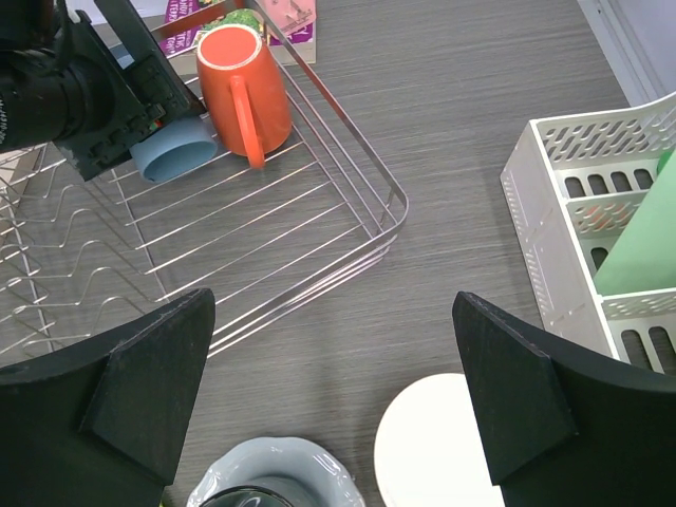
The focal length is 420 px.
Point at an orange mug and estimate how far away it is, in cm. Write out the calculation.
Pixel: (240, 78)
Edge pixels: (222, 27), (265, 154)
Apparent size = √((265 − 222)² + (154 − 27)²) = 134 px
Actual size ≈ 12.3 cm
Depth = focal length × actual size ÷ apparent size = 420 × 12.3 ÷ 134 = 38.6 cm
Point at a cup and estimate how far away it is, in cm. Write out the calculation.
Pixel: (182, 136)
Edge pixels: (137, 168), (209, 132)
Apparent size = √((209 − 137)² + (168 − 132)²) = 80 px
Actual size ≈ 7.2 cm
Depth = focal length × actual size ÷ apparent size = 420 × 7.2 ÷ 80 = 37.8 cm
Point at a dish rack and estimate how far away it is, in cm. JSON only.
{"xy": [99, 250], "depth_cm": 43.6}
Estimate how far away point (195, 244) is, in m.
0.430
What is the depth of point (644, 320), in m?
0.360
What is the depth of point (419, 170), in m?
0.444
